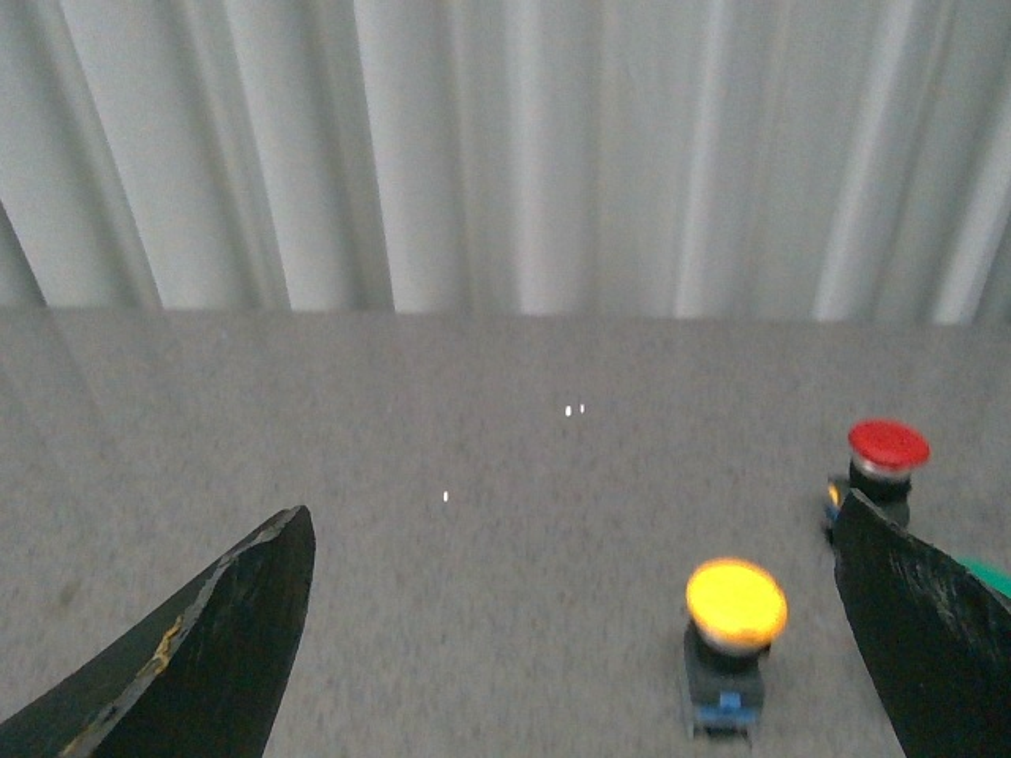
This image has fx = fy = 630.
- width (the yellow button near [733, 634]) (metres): 0.039
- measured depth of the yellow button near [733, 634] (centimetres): 24.0
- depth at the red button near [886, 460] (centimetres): 31.8
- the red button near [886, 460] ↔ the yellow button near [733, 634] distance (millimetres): 144
